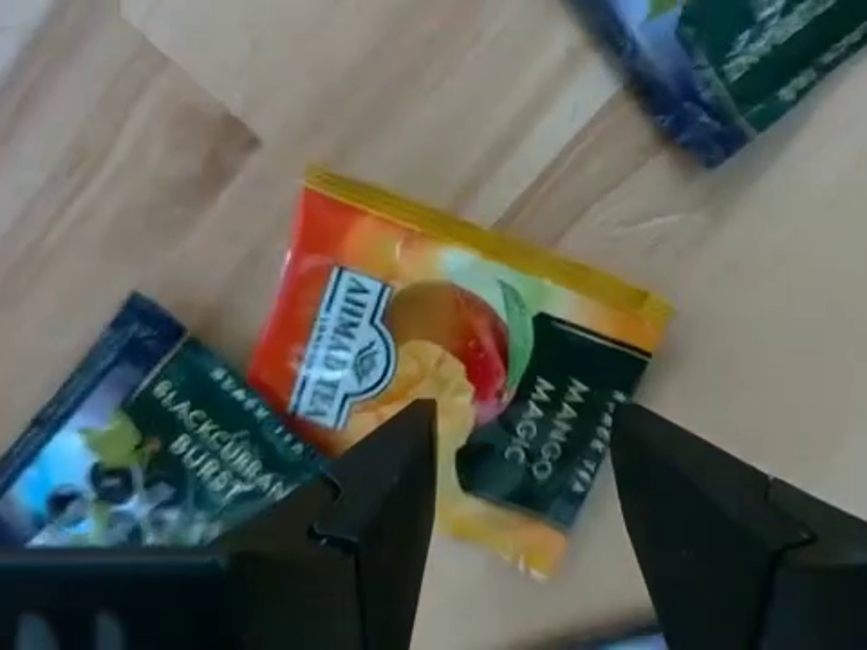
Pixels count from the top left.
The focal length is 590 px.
What's the left-right and up-down distance between where the gripper is pointing and the dark blue sachet seen at column 129, row 450? Use centimeters. A rough figure will do. Answer: 8cm left and 1cm down.
